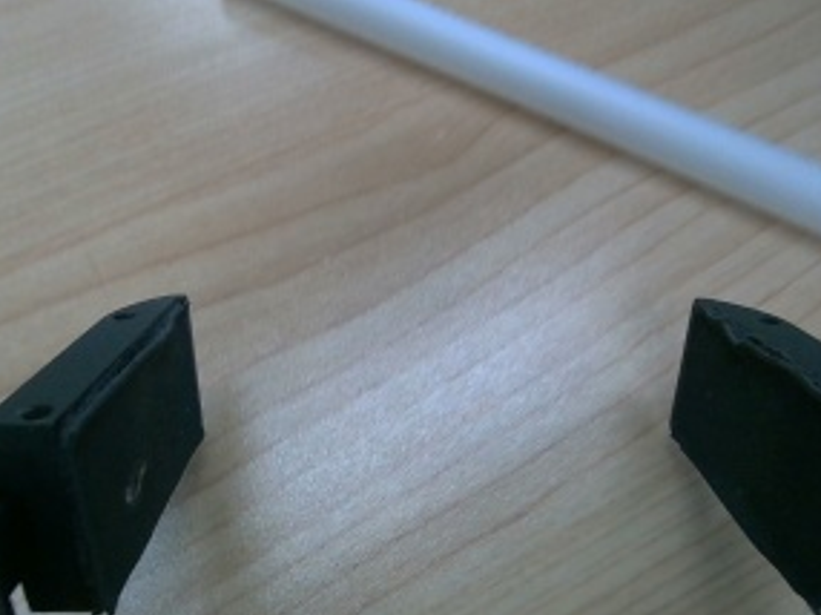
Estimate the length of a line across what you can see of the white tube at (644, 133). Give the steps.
Physical span ~ 1.3 cm
Endpoints: (636, 155), (658, 99)
Span in pixels = sqrt((658 - 636)**2 + (155 - 99)**2) = 60 px
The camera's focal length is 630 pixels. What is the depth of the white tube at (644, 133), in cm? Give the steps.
Depth = focal length * physical span / span in pixels = 630 * 1.3 / 60 = 13.7 cm
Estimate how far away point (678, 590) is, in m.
0.096
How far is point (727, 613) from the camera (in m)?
0.095
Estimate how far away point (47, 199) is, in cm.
12.9
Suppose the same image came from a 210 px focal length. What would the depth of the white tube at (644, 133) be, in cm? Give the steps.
Depth = focal length * physical span / span in pixels = 210 * 1.3 / 60 = 4.5 cm
